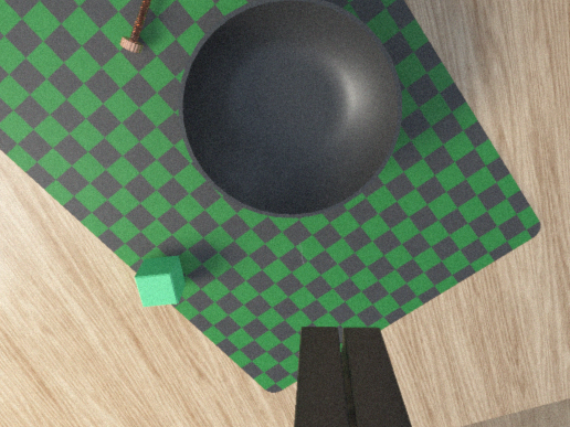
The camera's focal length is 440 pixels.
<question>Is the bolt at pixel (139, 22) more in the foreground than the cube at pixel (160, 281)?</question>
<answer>yes</answer>
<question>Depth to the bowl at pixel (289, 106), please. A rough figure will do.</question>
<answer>33 cm</answer>
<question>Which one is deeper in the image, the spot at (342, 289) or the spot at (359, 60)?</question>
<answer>the spot at (342, 289)</answer>
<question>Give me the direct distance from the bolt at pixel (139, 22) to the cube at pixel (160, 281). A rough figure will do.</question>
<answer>20 cm</answer>
